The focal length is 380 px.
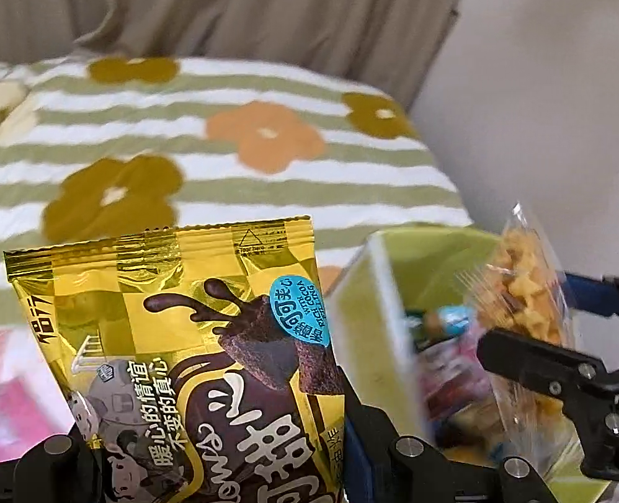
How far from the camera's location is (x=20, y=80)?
0.78 m

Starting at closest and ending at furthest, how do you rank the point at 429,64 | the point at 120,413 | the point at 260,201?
the point at 120,413, the point at 260,201, the point at 429,64

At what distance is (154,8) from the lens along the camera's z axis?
3.092 ft

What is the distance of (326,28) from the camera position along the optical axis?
119.0cm

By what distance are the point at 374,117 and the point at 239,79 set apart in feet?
1.40

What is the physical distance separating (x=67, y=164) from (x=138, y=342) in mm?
803

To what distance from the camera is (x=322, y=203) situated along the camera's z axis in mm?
838

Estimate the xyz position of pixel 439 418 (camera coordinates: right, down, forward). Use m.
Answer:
(0.123, 0.146, 0.309)

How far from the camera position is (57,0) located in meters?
0.79

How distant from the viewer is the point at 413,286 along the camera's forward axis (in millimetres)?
393

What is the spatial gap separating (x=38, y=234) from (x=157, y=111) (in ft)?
1.51

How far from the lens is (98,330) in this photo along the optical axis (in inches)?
3.04

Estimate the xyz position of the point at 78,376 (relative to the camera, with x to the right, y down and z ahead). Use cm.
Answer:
(-5.3, 2.9, 7.4)

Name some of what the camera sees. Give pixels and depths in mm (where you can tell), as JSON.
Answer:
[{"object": "waffle pack", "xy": [527, 293]}, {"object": "green bin", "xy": [427, 262], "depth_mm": 386}, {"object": "flowered striped cover", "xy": [111, 156], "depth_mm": 741}, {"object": "gold chocolate snack packet", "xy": [204, 393], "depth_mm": 81}]

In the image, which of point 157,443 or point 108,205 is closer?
point 157,443

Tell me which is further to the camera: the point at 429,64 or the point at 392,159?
the point at 429,64

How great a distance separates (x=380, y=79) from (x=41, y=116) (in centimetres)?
116.6

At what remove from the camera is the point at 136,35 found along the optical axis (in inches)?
39.02
